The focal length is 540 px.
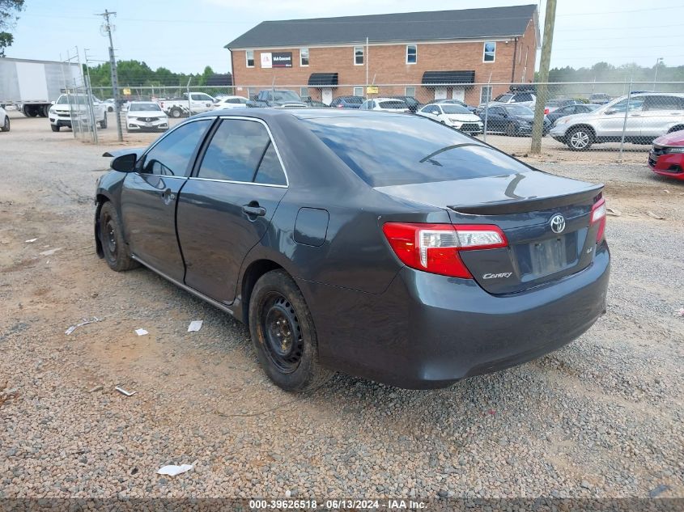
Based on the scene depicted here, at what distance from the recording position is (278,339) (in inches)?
126

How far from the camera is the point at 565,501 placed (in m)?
2.34

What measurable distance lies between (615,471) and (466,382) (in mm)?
979

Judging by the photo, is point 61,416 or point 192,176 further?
point 192,176

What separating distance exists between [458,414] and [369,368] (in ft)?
2.31

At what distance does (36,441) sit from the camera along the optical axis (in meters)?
2.73

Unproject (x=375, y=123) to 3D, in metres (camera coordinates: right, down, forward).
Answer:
(0.23, -0.89, 3.62)

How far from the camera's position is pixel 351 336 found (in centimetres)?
263

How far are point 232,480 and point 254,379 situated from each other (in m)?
0.90

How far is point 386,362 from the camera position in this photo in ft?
8.32

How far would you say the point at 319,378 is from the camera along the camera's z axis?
295cm

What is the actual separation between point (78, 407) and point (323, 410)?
138 cm

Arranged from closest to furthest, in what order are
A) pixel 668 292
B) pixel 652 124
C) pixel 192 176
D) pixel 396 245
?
1. pixel 396 245
2. pixel 192 176
3. pixel 668 292
4. pixel 652 124

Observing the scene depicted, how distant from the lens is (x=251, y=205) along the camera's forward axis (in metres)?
3.19

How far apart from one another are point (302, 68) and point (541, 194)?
170 ft

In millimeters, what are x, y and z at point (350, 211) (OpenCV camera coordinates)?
(39, -215, 2602)

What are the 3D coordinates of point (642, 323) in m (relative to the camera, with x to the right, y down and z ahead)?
(2.26, 0.51, 4.05)

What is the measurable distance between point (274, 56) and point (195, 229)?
2041 inches

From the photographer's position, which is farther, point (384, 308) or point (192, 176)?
point (192, 176)

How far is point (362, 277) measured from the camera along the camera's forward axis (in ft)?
8.26

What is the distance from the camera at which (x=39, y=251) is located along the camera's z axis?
20.2 feet

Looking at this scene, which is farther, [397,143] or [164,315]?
[164,315]

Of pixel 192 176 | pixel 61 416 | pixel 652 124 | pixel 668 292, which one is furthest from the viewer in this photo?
pixel 652 124
